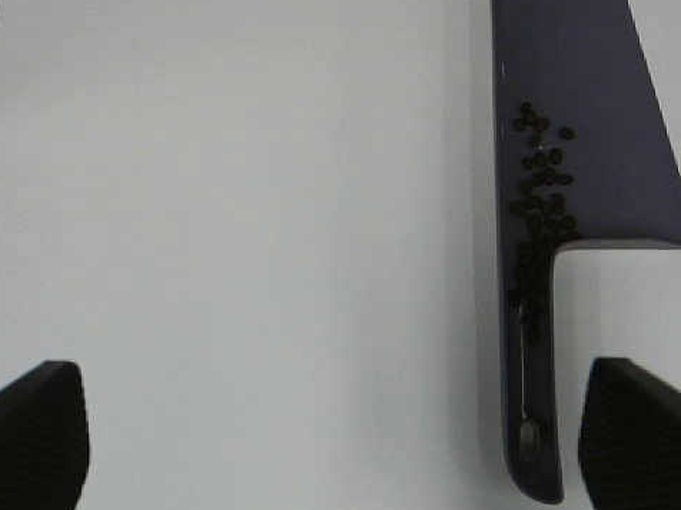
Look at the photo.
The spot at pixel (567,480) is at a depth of 417 mm.
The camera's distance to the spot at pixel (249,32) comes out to 498 mm.
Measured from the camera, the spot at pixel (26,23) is 520 mm away.
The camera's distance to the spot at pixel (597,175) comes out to 457 mm.
